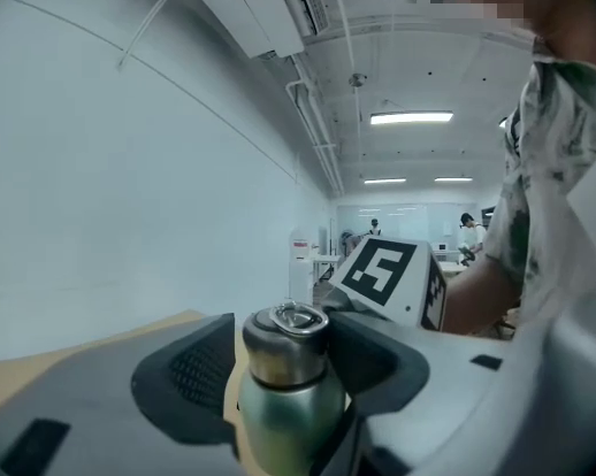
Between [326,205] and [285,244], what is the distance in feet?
10.89

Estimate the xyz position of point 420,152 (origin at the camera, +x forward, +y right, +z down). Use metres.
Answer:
(4.504, 3.886, -2.605)

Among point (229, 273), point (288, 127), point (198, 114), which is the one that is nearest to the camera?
point (198, 114)

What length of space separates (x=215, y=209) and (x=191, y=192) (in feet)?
0.79

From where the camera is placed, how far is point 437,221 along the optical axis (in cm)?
504.1

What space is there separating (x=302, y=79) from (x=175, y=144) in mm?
1507

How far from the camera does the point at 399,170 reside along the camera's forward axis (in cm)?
538.7

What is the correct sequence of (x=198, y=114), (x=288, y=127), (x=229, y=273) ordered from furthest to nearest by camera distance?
(x=288, y=127) > (x=229, y=273) > (x=198, y=114)

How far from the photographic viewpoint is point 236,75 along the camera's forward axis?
1250 millimetres

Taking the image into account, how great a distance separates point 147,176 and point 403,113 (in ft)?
9.89

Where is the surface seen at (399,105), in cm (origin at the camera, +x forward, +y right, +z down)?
(261.8, 205.2, -254.9)

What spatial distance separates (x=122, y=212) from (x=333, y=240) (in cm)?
534.8

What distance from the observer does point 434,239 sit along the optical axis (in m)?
5.09

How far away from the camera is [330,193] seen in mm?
5892

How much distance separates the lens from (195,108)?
2.911 ft

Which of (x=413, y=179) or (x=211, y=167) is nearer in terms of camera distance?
(x=211, y=167)

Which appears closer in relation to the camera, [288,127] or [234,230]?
[234,230]

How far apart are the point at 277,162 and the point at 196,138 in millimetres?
1385

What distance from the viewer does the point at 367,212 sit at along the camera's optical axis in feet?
18.41

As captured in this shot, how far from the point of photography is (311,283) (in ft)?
9.03

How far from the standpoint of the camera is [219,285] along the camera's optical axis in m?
1.20

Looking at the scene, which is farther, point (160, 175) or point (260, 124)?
point (260, 124)

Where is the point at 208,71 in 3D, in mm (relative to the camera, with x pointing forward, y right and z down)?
(921, -685, -1321)
